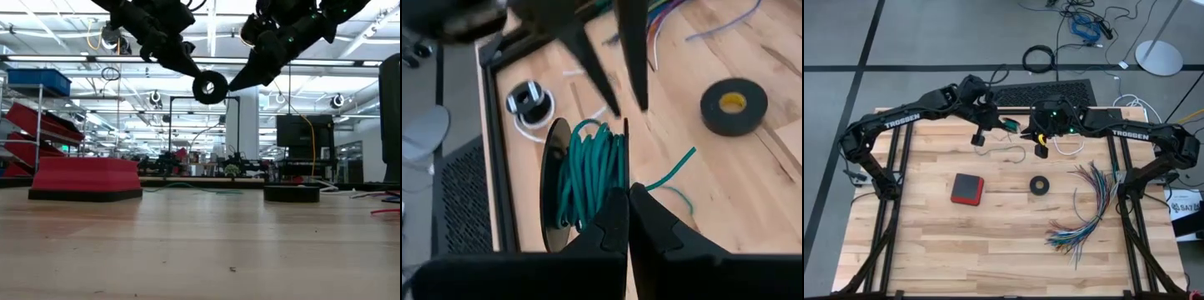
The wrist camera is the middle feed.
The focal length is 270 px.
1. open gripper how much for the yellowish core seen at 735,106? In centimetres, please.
3.0 centimetres wide.
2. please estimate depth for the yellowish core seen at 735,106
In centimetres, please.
The camera is 33.5 centimetres from the yellowish core seen at 735,106.
